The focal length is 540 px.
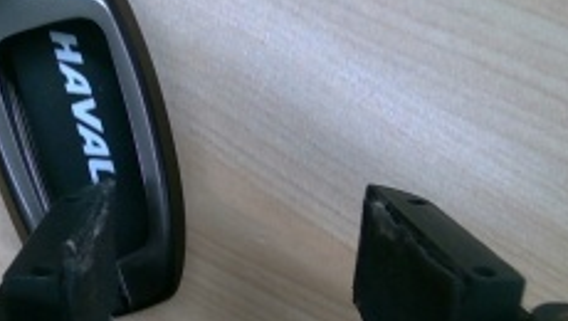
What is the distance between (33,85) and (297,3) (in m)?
0.070

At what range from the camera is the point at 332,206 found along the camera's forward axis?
13.9 centimetres

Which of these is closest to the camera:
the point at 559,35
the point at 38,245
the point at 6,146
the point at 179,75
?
the point at 38,245

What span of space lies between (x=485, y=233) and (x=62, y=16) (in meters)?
0.116

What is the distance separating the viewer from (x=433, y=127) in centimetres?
14.8

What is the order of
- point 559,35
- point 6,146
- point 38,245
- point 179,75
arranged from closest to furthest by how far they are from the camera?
point 38,245, point 6,146, point 179,75, point 559,35

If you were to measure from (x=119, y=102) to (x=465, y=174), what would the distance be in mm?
90

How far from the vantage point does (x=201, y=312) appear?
0.423 feet

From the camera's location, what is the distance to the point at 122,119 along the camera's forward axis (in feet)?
0.385

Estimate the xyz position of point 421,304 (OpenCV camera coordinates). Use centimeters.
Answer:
(2.0, 2.1, 8.2)

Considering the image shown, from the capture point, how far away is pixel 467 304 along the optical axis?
0.074 metres

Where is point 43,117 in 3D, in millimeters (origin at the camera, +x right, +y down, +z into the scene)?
(-54, -10, 114)

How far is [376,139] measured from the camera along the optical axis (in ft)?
0.473

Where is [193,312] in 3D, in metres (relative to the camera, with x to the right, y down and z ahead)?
(-0.022, 0.037, 0.129)

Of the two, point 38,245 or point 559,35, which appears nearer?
point 38,245

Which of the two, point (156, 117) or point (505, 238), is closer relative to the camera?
point (156, 117)

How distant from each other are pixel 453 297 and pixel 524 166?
89mm

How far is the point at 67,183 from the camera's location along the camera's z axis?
11.6cm

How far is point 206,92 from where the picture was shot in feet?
0.447

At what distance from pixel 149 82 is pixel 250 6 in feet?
0.124

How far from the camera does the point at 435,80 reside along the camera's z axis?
149 millimetres

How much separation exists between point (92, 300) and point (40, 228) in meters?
0.014

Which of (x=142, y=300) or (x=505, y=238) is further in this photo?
(x=505, y=238)
